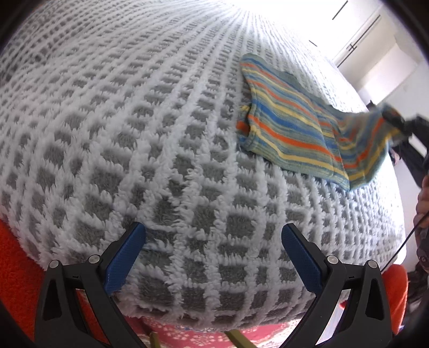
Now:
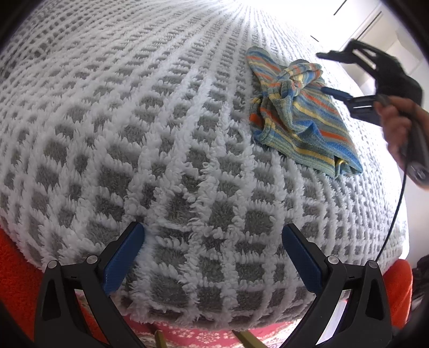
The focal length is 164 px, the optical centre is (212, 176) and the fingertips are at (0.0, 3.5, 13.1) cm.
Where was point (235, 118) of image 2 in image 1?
[222, 126]
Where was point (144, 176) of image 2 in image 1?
[135, 177]
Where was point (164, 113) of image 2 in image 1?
[154, 122]
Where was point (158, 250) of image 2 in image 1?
[145, 250]
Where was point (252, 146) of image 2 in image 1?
[237, 153]
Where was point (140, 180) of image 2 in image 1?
[131, 180]
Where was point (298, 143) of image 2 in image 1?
[284, 149]
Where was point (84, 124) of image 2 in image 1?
[81, 131]
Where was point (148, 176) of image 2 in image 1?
[138, 177]
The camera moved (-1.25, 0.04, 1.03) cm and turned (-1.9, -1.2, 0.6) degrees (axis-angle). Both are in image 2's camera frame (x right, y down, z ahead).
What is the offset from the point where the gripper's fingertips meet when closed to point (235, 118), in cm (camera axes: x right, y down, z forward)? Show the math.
In image 1: (222, 126)
Lens distortion: too large to triangulate
Depth by eye ≈ 19.7 cm
Right of the camera ≈ 2.9 cm
Down from the camera ≈ -7.4 cm
Offset = (right, down, depth) - fingertips = (2.9, -7.4, 19.7) - (0.0, 3.5, 13.1) = (2.9, -10.9, 6.6) cm
Between the fingers? no
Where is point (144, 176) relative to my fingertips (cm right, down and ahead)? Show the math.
In image 1: (135, 177)
Lens distortion: small
Without the rotation = (135, 177) rotated by (1.9, 1.2, -0.6) degrees = (139, 172)
Disparity in x = 139 - 144 = -5 px, too small to triangulate
Depth by eye ≈ 13.9 cm
Right of the camera ≈ -6.1 cm
Down from the camera ≈ 0.1 cm
Offset = (right, down, depth) - fingertips = (-6.1, 0.1, 13.9) - (0.0, 3.5, 13.1) = (-6.1, -3.4, 0.8) cm
Between the fingers? no
